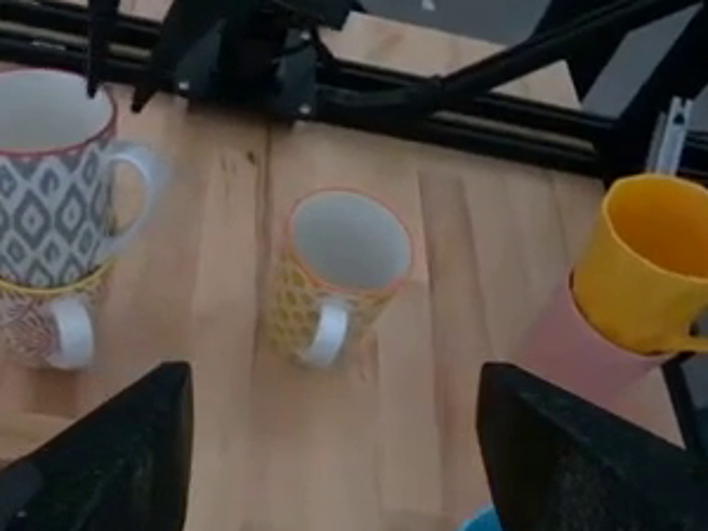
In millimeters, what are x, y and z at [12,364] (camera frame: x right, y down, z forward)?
(-222, 64, 475)

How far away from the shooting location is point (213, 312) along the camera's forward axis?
0.548 meters

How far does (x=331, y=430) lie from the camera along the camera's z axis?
52.1 cm

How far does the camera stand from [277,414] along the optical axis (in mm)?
516

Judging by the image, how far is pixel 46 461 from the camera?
7.1cm

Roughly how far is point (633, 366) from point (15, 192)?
396 mm

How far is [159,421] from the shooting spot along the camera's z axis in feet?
0.272

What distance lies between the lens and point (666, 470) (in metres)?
0.076

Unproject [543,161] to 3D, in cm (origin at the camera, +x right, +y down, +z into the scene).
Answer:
(18.1, -10.0, 76.1)

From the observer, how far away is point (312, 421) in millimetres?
521

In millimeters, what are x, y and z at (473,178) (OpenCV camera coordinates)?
(108, -81, 723)

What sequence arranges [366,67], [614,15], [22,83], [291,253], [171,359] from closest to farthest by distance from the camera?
[22,83]
[291,253]
[171,359]
[614,15]
[366,67]

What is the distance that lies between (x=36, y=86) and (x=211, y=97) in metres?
0.280

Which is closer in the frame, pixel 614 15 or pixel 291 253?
pixel 291 253

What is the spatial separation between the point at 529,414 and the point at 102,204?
33.8cm

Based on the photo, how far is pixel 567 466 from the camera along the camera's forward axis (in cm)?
8.3

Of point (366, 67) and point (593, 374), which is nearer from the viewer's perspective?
point (593, 374)

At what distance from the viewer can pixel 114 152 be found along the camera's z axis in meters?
0.376

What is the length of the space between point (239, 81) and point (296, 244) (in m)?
0.242

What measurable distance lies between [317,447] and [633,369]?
0.215 m

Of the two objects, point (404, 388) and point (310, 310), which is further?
point (404, 388)

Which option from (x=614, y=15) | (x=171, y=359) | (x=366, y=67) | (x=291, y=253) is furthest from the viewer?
(x=366, y=67)

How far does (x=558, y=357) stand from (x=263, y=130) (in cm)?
31.7
